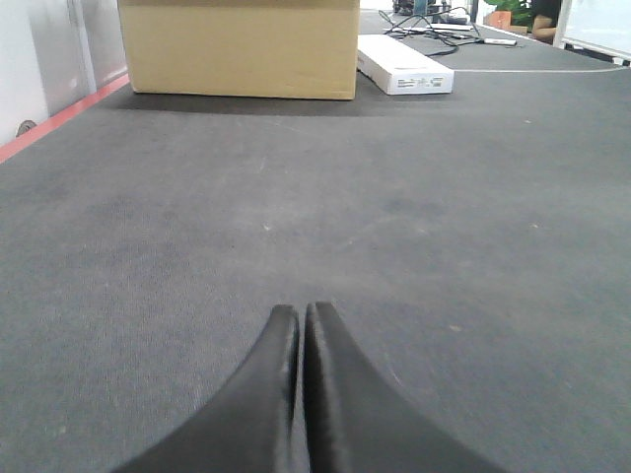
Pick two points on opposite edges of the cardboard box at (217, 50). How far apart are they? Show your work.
Physical size ~ 45.1 cm
Opposite edges: (125, 50), (356, 50)
Apparent size = 356 - 125 = 231 px
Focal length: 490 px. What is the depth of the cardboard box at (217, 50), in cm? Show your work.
Depth = focal length * physical size / apparent size = 490 * 45.1 / 231 = 95.7 cm
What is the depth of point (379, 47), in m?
1.28
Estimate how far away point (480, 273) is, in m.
0.43
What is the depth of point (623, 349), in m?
0.35
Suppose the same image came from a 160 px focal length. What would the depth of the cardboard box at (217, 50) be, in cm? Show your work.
Depth = focal length * physical size / apparent size = 160 * 45.1 / 231 = 31.2 cm
